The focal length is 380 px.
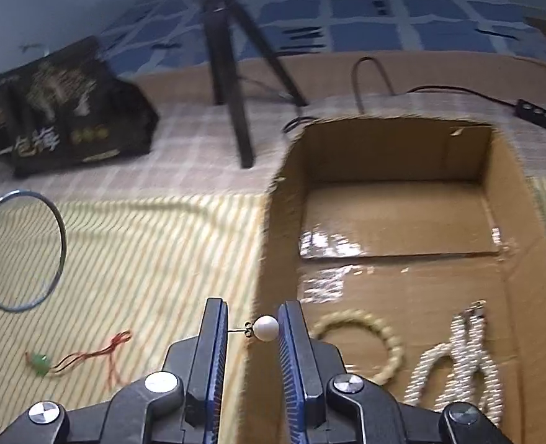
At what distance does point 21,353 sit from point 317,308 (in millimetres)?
260

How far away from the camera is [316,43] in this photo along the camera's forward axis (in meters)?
0.547

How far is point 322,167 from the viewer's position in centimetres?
31.5

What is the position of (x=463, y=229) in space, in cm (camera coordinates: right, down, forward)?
(14.8, 0.7, 27.0)

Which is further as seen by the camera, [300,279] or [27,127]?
[27,127]

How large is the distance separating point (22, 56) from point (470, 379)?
2.933 feet

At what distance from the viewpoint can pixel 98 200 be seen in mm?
377

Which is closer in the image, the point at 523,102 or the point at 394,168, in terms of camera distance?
the point at 394,168

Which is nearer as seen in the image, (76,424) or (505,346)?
(76,424)

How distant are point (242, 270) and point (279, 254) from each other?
0.056 meters

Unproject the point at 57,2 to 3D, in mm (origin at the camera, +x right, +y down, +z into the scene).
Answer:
(-504, -520, 691)

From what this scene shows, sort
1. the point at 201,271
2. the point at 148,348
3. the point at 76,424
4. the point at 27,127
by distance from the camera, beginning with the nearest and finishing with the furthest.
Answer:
the point at 76,424, the point at 148,348, the point at 201,271, the point at 27,127

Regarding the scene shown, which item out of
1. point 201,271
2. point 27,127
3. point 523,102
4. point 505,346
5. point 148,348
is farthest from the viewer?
point 27,127

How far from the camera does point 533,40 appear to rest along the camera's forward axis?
480 mm

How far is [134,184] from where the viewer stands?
382 millimetres

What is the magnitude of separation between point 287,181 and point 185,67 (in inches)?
14.12

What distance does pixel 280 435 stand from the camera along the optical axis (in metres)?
0.203

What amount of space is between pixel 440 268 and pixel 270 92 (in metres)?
0.299

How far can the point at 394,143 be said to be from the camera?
0.290 meters

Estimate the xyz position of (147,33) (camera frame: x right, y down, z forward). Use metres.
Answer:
(-0.271, -0.414, 0.735)

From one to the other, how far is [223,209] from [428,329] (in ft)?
0.637

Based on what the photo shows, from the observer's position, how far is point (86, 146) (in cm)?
40.1

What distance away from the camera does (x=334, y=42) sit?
1.773ft
